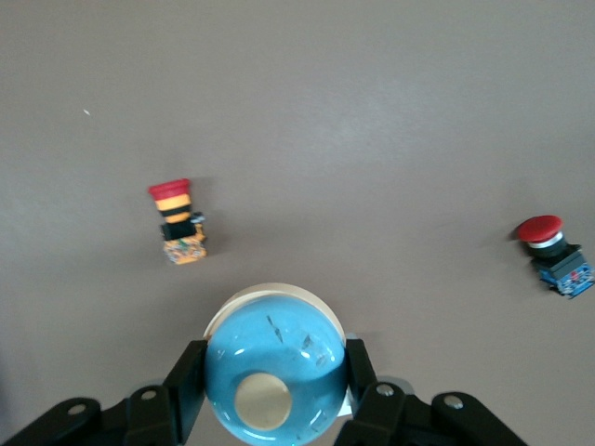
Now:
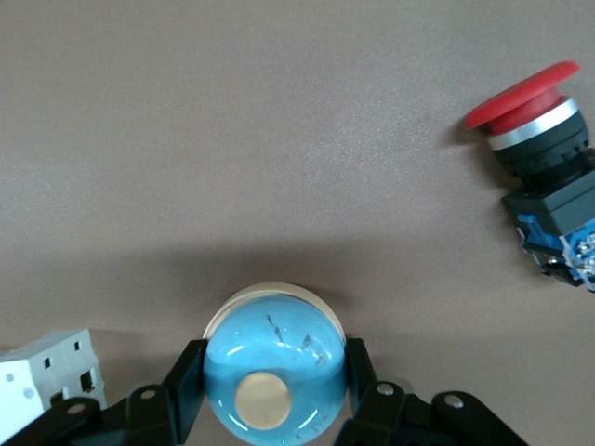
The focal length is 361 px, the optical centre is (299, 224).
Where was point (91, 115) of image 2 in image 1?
[354, 237]
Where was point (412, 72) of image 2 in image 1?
[494, 212]
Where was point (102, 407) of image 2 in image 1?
on the gripper
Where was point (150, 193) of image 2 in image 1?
[382, 269]
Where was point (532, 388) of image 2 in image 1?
[544, 336]
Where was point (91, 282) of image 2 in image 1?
[354, 310]
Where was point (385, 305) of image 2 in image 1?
[484, 307]
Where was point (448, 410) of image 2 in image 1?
on the gripper
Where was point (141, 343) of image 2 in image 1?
[378, 335]
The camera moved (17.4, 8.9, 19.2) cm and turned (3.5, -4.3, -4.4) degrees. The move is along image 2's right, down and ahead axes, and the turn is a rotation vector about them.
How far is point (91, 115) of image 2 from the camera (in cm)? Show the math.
In image 1: (354, 237)
Lens distortion: small
With the camera's turn undone = (354, 237) rotated by (-3.5, 4.3, 4.4) degrees = (380, 265)
Shift in x = 380 - 91 = 289 px
Pixels from centre = 380 - 299 = 81 px
Depth = (focal length * move right - pixels from centre * move ahead) / shift = (361 * 17.4 - 81 * 19.2) / 289 = (6281.4 - 1555.2) / 289 = 4726.2 / 289 = 16.4 cm
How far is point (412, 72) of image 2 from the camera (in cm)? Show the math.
In image 1: (494, 212)
Lens distortion: small
With the camera's turn undone = (494, 212) rotated by (-3.5, 4.3, 4.4) degrees = (530, 251)
Shift in y = 251 - 72 = 179 px
Pixels from centre = 251 - 224 = 27 px
Depth = (focal length * move down - pixels from centre * move ahead) / shift = (361 * 8.9 - 27 * 19.2) / 179 = (3212.9 - 518.4) / 179 = 2694.5 / 179 = 15.1 cm
